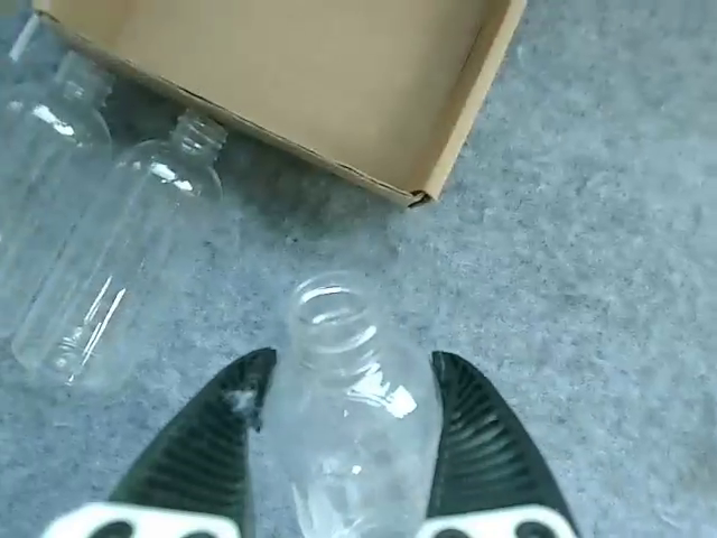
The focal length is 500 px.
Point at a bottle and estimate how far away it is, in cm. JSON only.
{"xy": [83, 330], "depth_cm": 21.3}
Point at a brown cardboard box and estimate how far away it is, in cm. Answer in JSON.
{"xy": [370, 89], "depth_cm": 22.0}
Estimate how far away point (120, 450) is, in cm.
21.5
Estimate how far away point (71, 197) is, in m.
0.212
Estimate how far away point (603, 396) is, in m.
0.232
